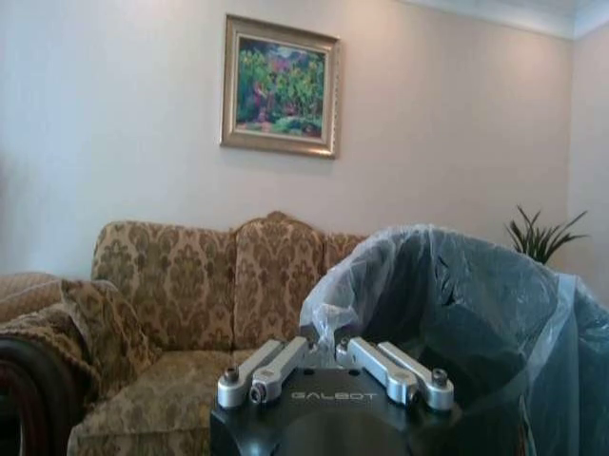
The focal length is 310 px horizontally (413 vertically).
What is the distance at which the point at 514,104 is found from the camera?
102.98 inches

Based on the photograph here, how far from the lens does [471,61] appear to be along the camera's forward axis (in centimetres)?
251.2

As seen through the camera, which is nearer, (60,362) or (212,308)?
(60,362)

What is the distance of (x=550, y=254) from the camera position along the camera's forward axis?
7.505ft

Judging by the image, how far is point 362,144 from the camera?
7.513 feet

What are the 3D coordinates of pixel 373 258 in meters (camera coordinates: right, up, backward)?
(0.051, -0.016, -0.234)

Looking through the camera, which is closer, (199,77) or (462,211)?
(199,77)

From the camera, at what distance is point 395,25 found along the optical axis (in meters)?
2.35

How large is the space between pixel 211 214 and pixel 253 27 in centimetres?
98.4

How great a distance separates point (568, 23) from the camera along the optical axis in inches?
108.02

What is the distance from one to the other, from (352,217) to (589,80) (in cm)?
232.6

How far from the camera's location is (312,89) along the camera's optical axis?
2181 millimetres

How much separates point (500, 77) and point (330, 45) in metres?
1.51

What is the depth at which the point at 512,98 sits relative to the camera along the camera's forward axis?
2613mm

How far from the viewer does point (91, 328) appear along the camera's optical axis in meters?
1.18

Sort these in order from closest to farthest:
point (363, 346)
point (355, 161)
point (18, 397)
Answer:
point (363, 346) → point (18, 397) → point (355, 161)

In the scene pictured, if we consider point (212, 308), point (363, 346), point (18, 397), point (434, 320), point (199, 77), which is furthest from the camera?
point (199, 77)

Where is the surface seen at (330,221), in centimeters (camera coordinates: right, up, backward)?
(17.5, 4.6, -223.2)

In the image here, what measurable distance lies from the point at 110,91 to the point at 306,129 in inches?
49.38

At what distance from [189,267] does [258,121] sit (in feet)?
2.86

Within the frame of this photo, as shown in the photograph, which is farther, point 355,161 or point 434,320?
point 355,161

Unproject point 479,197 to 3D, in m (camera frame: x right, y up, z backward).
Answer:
(1.428, 0.205, -2.528)

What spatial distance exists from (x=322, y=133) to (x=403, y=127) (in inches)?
26.15
